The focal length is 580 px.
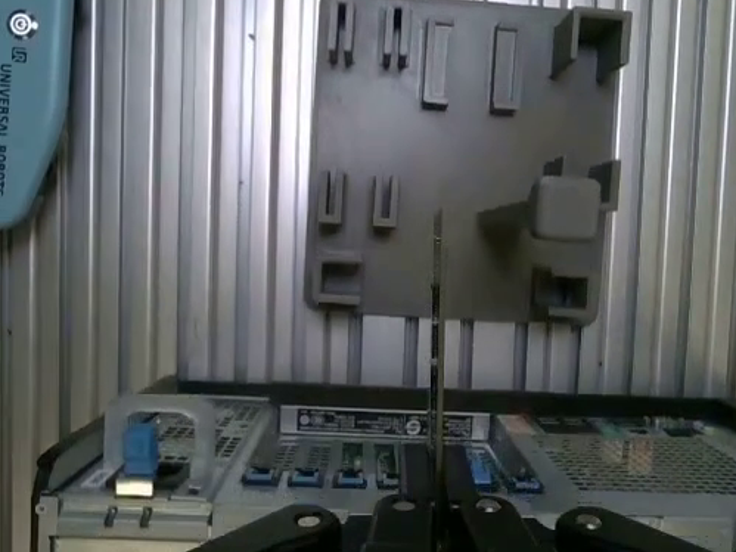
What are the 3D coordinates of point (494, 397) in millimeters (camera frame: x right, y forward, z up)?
(87, 396, -84)

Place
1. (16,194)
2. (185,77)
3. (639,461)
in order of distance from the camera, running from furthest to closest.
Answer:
(185,77) → (16,194) → (639,461)

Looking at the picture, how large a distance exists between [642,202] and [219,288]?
0.306 m

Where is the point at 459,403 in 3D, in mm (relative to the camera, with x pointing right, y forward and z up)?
(63, 395, -87)

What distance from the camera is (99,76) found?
0.397m

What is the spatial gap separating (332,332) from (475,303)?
10.2 cm

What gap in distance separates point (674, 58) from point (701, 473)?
0.286 m

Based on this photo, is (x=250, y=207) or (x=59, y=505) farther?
(x=250, y=207)

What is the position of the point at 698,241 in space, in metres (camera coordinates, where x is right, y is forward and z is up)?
(0.240, 0.411, 0.025)

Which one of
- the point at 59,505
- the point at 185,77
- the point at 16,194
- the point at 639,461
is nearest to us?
the point at 59,505

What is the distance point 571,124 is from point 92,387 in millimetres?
377

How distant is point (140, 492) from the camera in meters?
0.246

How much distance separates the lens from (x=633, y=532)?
9.5cm

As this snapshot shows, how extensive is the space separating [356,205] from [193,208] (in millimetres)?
111

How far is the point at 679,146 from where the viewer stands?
1.341 feet

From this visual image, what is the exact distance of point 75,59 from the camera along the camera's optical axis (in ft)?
1.301

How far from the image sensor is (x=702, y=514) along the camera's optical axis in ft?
0.802

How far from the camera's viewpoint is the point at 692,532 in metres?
0.242

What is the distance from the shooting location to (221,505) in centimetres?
24.0

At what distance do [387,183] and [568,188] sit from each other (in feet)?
0.514

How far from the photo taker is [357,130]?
0.394 meters

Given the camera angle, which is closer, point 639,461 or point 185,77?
point 639,461

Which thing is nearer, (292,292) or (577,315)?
(577,315)
